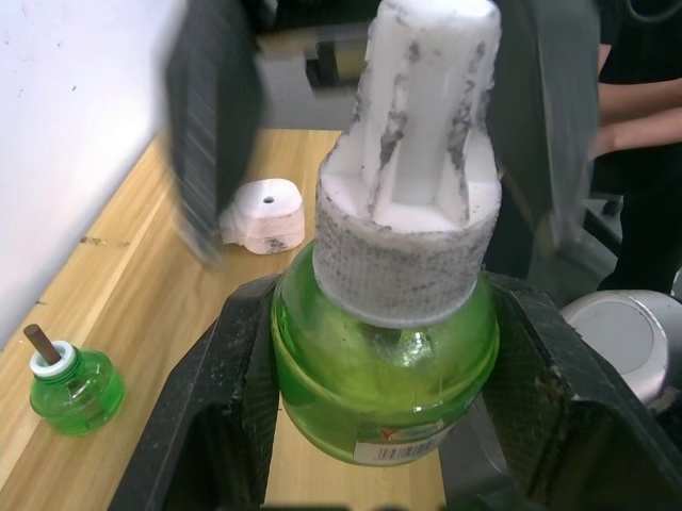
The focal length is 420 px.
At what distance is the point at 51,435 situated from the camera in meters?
0.241

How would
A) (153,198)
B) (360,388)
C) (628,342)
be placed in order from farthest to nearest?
(153,198), (628,342), (360,388)

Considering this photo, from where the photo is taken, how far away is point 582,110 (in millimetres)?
70

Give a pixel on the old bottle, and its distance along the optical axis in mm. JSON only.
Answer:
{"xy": [75, 384], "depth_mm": 229}

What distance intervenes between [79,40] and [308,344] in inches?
17.05

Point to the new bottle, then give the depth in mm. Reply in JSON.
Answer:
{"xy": [385, 374], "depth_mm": 63}

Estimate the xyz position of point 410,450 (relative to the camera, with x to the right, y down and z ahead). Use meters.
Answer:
(0.013, 0.035, 0.073)

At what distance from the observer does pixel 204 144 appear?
0.247ft

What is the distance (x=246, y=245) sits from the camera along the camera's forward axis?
1.171 ft

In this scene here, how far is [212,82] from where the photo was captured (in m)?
0.078

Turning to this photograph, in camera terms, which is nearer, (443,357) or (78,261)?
(443,357)

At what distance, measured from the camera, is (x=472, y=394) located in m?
0.070

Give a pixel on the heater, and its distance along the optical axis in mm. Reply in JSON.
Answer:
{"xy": [263, 215], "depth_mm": 336}

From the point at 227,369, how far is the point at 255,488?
2.0 centimetres

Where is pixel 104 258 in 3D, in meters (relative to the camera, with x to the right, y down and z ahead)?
(-0.198, 0.004, 0.352)

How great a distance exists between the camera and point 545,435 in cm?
6.2

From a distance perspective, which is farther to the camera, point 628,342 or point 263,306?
point 628,342

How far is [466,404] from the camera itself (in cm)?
7.0

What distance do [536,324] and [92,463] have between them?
257 mm

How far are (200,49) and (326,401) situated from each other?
0.068 metres
